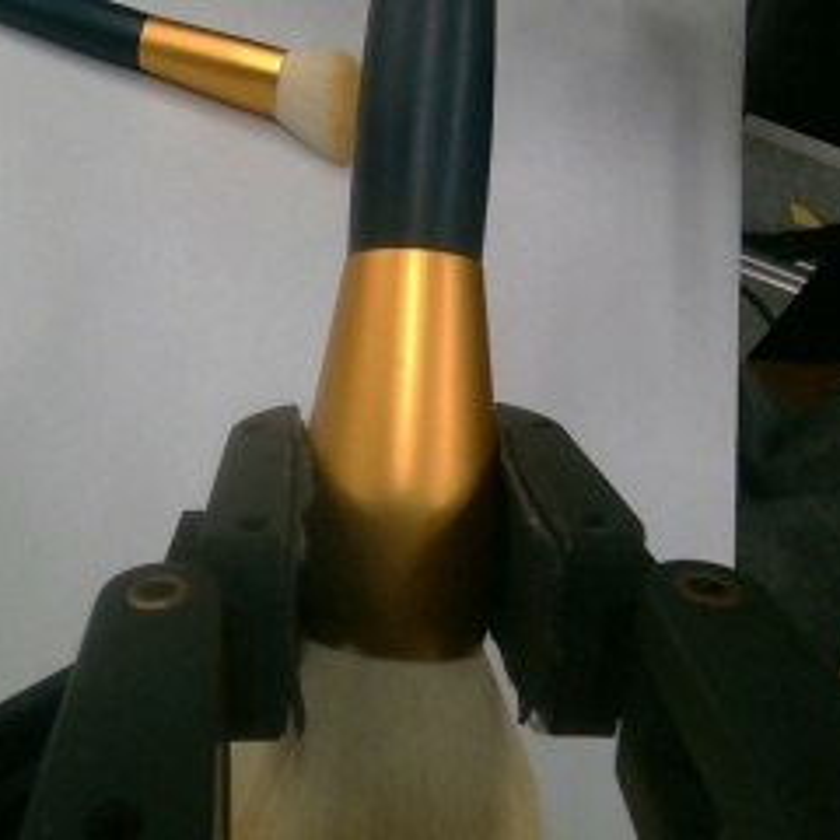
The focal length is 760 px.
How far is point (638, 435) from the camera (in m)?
0.23
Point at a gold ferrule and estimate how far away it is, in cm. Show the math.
Pixel: (222, 64)
Edges: (141, 46), (273, 82)
Size in the image = sqrt((273 - 141)^2 + (82 - 46)^2) = 137 px
Physical size: about 4.4 cm
Depth = focal length * physical size / size in the image = 760 * 4.4 / 137 = 24.4 cm
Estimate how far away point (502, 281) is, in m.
0.24
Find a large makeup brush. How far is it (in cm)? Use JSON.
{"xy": [404, 764], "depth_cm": 6.8}
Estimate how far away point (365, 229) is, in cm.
7.8
